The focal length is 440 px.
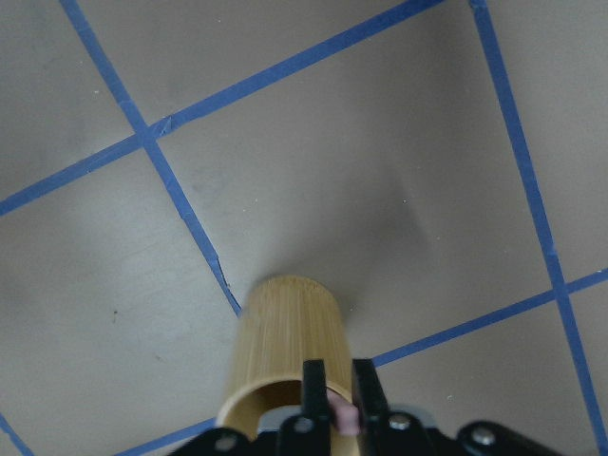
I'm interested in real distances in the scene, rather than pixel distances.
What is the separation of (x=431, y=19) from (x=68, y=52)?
0.788ft

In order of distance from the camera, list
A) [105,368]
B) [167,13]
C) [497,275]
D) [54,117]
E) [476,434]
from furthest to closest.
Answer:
[105,368]
[497,275]
[54,117]
[167,13]
[476,434]

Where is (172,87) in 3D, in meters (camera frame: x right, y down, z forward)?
(-0.093, -0.093, 0.298)

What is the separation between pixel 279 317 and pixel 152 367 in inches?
6.63

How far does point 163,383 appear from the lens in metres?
0.375

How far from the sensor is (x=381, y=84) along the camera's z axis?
0.298m

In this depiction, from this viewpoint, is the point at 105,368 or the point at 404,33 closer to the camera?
the point at 404,33

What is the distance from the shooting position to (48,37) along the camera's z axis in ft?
0.942

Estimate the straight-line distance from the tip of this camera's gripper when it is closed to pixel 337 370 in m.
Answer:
0.062

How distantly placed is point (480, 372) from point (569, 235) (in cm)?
13.5

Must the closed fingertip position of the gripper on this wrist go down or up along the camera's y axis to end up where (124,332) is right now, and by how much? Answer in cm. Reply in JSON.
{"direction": "down", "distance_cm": 2.7}

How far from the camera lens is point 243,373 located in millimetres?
219

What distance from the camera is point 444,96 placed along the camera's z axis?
0.301m

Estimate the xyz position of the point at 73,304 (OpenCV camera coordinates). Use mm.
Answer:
(-189, 63, 350)

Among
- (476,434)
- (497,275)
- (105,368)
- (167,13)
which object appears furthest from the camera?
(105,368)

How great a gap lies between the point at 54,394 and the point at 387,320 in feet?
0.960

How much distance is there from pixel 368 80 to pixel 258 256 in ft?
0.496

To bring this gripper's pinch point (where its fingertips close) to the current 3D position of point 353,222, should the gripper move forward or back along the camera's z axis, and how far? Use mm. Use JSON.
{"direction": "forward", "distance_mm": 170}

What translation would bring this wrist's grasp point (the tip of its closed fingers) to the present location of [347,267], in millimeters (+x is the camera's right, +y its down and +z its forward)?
(18, -27, 182)

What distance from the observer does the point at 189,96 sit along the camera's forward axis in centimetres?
30.0

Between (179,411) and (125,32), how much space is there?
0.306 metres

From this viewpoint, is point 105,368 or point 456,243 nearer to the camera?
point 456,243

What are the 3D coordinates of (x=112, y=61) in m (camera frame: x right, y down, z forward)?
(-0.132, -0.109, 0.292)

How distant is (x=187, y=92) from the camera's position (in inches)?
11.78

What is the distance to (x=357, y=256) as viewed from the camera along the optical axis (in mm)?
339

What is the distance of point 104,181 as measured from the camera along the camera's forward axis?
1.045ft

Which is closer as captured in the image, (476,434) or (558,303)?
(476,434)
